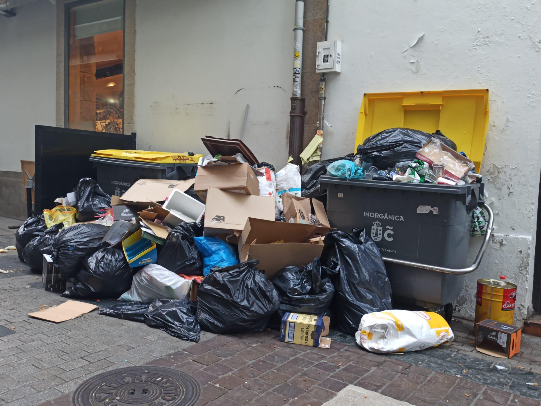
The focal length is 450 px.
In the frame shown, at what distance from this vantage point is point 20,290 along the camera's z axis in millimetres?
4375

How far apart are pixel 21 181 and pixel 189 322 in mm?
6560

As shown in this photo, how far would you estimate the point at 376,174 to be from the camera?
12.7 ft

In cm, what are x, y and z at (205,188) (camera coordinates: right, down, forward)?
(-63, -14, 434)

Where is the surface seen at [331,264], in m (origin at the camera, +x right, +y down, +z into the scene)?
(0.51, 0.51, 3.69)

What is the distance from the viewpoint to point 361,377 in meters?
2.84

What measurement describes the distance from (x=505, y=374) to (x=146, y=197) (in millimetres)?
3643

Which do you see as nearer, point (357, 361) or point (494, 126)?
point (357, 361)

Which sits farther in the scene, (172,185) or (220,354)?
(172,185)

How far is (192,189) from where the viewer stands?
494 centimetres

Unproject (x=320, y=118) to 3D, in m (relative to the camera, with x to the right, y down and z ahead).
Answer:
(0.56, -0.95, 5.00)

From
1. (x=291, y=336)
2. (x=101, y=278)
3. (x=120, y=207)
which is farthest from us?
(x=120, y=207)

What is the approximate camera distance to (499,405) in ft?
8.43

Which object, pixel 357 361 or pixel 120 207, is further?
pixel 120 207

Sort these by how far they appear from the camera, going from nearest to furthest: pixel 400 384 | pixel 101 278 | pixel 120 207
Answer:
1. pixel 400 384
2. pixel 101 278
3. pixel 120 207

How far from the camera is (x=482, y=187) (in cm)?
395

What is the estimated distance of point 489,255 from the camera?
4.06 m

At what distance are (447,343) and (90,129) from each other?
258 inches

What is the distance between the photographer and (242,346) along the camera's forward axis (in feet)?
10.6

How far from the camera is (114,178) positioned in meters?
5.75

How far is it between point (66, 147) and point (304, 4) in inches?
141

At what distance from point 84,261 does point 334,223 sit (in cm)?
234

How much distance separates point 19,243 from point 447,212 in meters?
4.68
